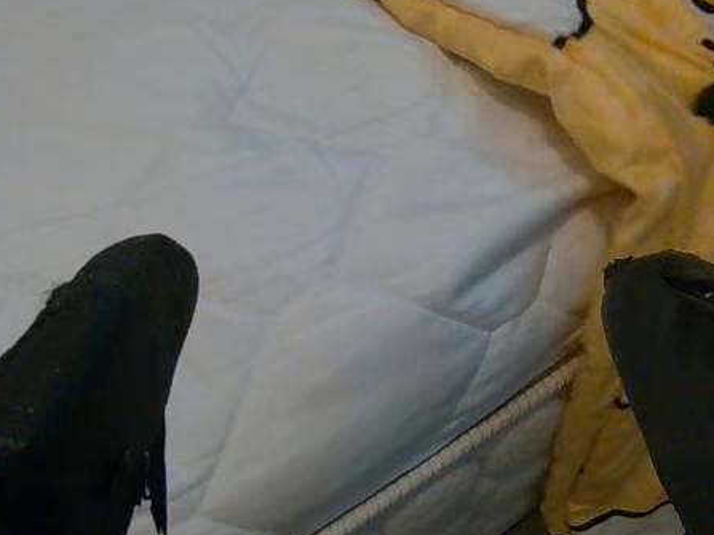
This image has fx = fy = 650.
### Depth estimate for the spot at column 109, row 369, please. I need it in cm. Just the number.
7.0

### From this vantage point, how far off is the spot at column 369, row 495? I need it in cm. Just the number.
32.9

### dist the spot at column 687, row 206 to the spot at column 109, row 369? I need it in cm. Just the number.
32.2

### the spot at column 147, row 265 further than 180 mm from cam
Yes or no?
no

